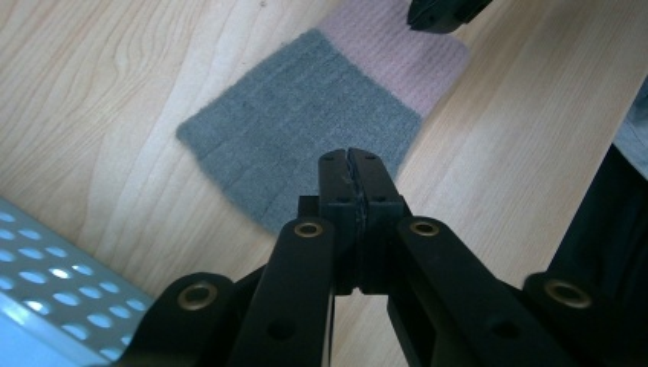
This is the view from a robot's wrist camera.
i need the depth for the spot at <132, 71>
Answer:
Approximately 192 millimetres.
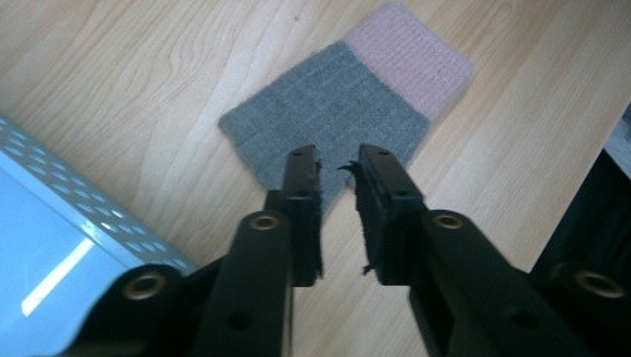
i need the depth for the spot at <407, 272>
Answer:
Approximately 84 millimetres.
